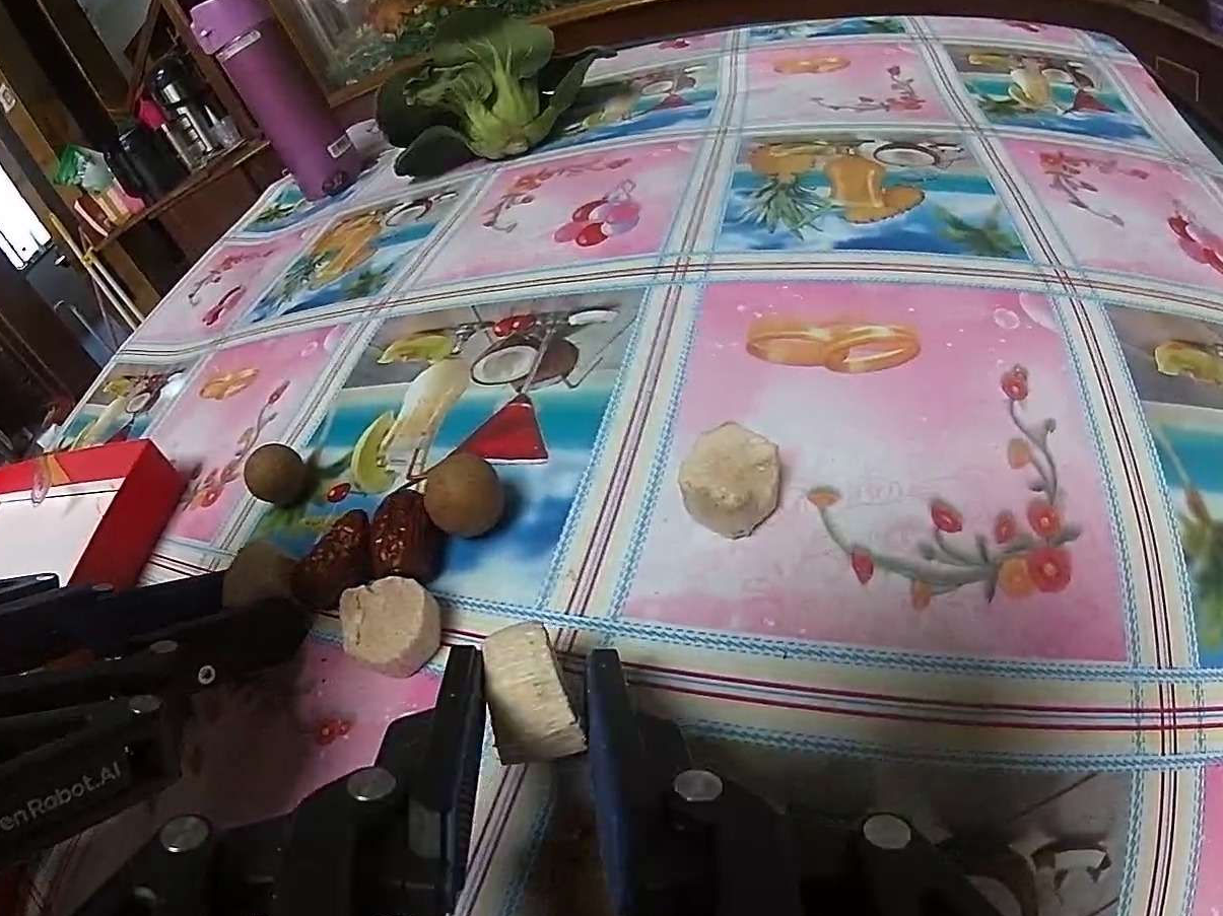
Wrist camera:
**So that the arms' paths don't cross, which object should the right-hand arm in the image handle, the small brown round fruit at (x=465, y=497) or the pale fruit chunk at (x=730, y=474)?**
the pale fruit chunk

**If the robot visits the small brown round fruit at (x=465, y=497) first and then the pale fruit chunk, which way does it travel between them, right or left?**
right

